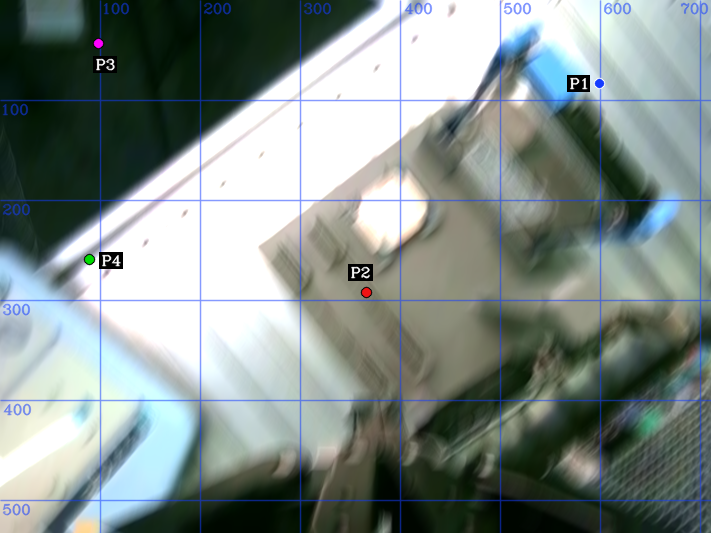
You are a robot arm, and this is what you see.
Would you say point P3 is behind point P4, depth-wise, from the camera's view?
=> yes
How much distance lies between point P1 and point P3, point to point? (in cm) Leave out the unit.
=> 127.1
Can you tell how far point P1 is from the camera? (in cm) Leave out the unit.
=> 36.8
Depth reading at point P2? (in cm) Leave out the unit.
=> 34.4
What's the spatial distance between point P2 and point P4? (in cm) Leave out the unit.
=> 22.9
